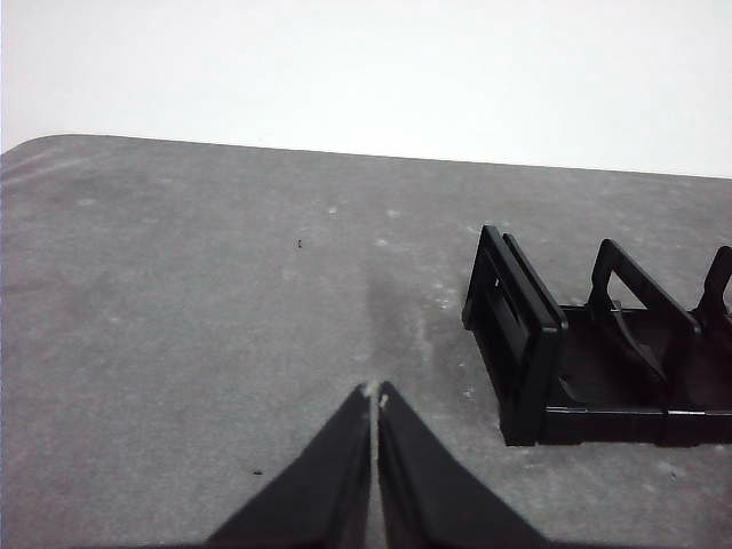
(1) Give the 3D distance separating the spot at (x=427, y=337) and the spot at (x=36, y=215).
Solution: Approximately 0.373 meters.
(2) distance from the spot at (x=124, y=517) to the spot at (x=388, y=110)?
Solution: Close to 0.570 meters.
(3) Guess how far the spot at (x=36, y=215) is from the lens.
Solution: The spot at (x=36, y=215) sits about 0.472 meters away.
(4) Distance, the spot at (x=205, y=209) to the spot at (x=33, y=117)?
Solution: I'd say 0.340 meters.
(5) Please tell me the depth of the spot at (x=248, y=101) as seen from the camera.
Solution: Depth: 0.668 meters.
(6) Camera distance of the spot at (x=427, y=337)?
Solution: Maybe 0.361 meters.
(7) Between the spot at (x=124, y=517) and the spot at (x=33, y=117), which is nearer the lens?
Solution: The spot at (x=124, y=517) is nearer.
